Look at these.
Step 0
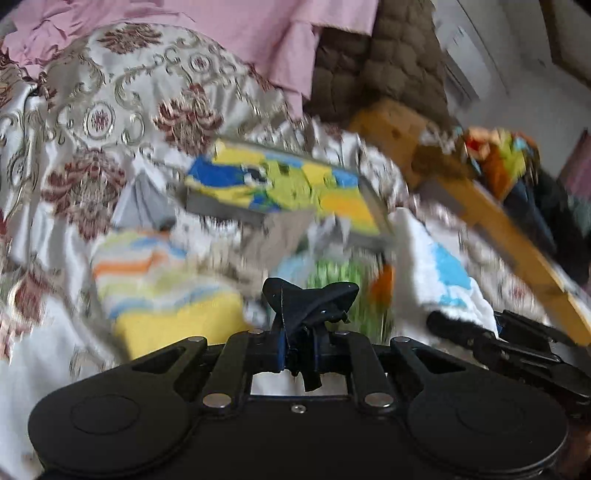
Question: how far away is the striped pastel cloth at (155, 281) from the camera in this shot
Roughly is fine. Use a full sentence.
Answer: The scene depth at the striped pastel cloth at (155, 281) is 19 cm.

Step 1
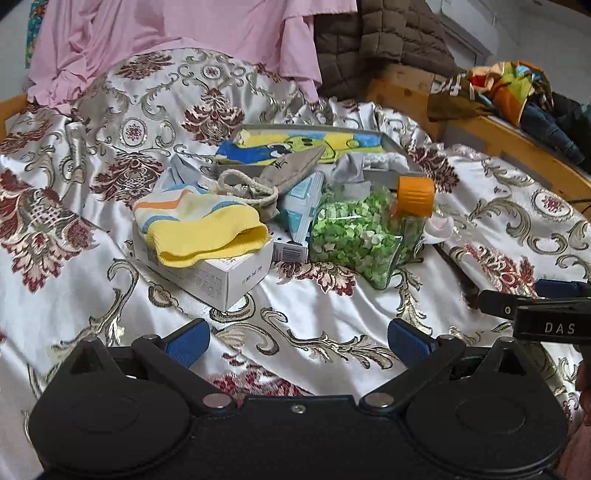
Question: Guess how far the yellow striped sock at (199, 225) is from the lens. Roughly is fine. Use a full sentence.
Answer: The yellow striped sock at (199, 225) is at a depth of 22 cm.

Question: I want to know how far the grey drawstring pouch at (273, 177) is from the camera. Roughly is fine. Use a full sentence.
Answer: In this image, the depth of the grey drawstring pouch at (273, 177) is roughly 28 cm.

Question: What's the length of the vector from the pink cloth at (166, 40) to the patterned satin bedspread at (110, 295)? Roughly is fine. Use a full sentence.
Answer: The 3D distance between the pink cloth at (166, 40) and the patterned satin bedspread at (110, 295) comes to 93 cm.

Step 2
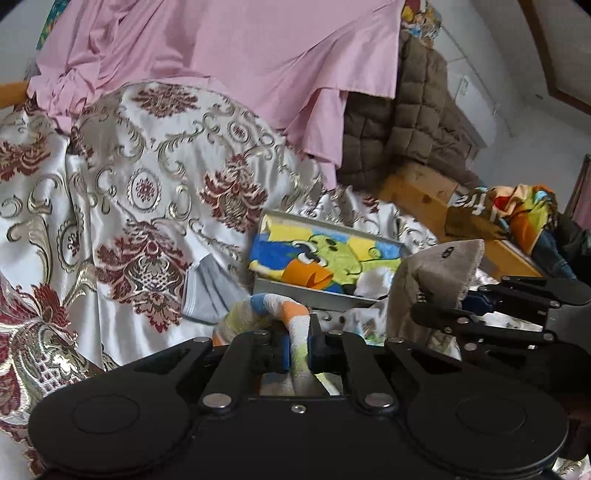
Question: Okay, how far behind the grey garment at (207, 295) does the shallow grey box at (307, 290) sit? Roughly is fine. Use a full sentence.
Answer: Relative to the grey garment at (207, 295), the shallow grey box at (307, 290) is further back by 7 cm.

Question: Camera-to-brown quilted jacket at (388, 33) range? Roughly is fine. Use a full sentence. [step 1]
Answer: The brown quilted jacket at (388, 33) has a depth from the camera of 58 cm.

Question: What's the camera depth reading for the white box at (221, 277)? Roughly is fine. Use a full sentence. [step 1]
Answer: The scene depth at the white box at (221, 277) is 21 cm.

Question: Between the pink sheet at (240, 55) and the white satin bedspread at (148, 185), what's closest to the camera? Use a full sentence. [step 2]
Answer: Comparing how far the pink sheet at (240, 55) and the white satin bedspread at (148, 185) are from the camera, the nearer is the white satin bedspread.

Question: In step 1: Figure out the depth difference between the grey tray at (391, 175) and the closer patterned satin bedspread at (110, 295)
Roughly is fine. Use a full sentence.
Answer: The distance from the camera to the grey tray at (391, 175) exceeds that to the patterned satin bedspread at (110, 295) by 25 cm.

